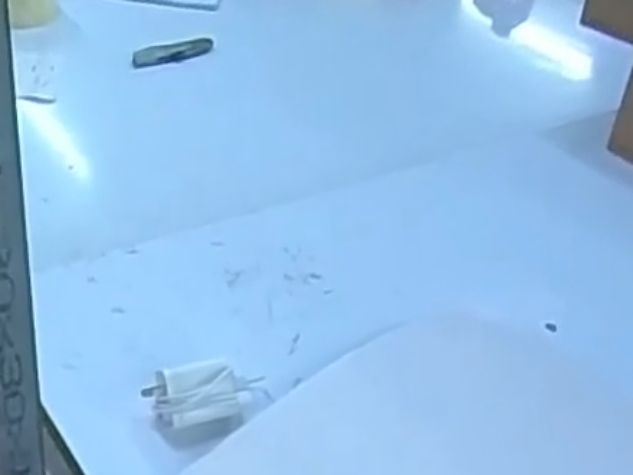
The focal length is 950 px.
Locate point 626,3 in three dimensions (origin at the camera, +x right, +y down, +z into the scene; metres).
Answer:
(0.384, -0.290, 1.212)

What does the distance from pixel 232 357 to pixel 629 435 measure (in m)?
0.339

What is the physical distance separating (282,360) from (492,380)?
0.186 m

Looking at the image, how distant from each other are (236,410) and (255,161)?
53.0 centimetres

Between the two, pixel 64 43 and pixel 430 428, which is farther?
pixel 64 43

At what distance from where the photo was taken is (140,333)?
0.847 m

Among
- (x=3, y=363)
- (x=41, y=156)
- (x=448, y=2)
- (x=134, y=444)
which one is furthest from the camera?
(x=448, y=2)

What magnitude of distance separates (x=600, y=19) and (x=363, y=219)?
0.412m

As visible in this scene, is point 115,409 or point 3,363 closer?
point 3,363

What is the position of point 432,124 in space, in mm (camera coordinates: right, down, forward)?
(154, -151, 1286)

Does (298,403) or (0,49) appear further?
(298,403)

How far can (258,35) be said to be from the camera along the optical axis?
150.9cm

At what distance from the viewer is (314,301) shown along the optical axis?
2.999 ft

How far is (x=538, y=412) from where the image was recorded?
819 mm

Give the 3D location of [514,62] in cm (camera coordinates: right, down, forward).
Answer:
(30.6, -27.2, 150.4)

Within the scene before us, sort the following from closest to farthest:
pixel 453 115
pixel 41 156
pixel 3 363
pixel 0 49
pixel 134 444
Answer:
pixel 0 49 < pixel 3 363 < pixel 134 444 < pixel 41 156 < pixel 453 115

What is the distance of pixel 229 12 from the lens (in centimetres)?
156.7

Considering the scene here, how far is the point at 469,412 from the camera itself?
815 millimetres

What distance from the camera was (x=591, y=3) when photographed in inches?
49.09

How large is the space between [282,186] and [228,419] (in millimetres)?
477

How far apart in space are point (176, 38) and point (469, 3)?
0.643m

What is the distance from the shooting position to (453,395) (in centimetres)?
82.7

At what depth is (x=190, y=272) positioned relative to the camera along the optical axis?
36.17 inches
